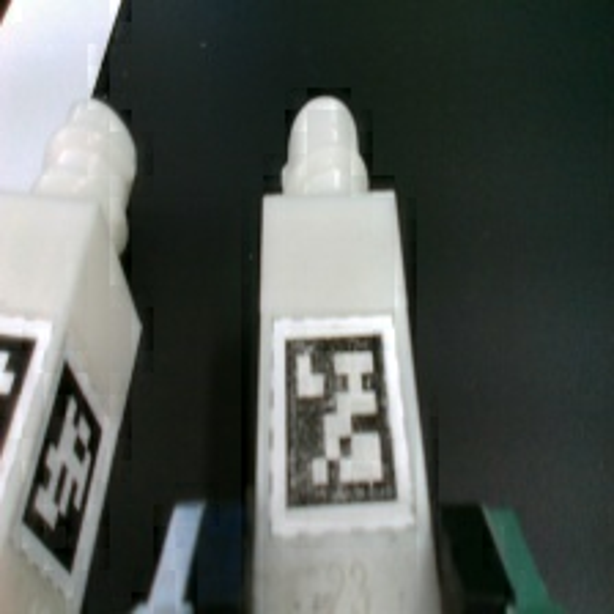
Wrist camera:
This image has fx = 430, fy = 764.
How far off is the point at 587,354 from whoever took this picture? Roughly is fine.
12cm
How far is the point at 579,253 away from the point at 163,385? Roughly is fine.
12cm
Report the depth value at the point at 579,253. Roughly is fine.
13cm
